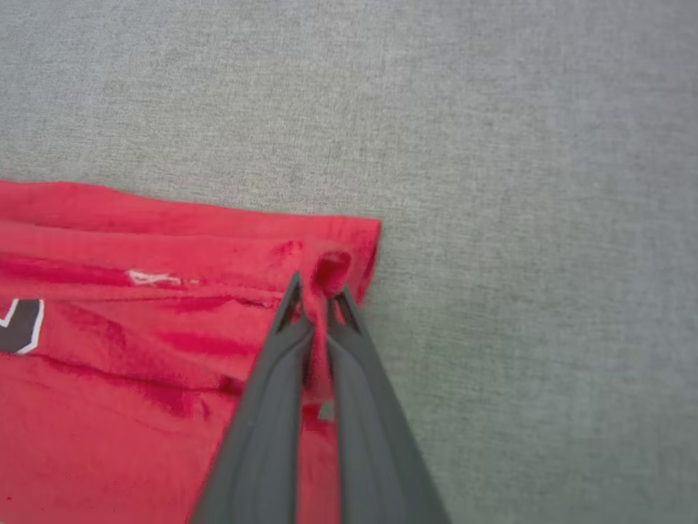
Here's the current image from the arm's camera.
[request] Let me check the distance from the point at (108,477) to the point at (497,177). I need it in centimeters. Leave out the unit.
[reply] 19.0
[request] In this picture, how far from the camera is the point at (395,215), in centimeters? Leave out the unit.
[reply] 14.2
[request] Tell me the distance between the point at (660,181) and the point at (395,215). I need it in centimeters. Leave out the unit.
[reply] 10.0
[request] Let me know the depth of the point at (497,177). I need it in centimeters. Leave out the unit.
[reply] 14.4
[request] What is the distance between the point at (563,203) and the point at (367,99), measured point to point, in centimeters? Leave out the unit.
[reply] 8.8
